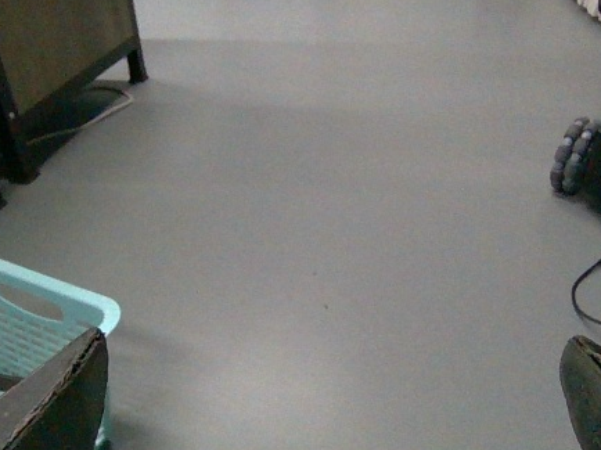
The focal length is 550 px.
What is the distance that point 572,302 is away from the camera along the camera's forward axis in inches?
34.92

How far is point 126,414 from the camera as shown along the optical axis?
707mm

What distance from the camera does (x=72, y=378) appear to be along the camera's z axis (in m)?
0.083

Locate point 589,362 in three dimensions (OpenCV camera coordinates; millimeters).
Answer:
(48, 23, 92)

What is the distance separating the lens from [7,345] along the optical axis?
675 mm

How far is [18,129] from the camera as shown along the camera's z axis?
1167 millimetres

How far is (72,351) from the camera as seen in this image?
87mm

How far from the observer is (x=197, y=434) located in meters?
0.687

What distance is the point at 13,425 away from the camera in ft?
0.234

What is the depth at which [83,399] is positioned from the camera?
87 millimetres
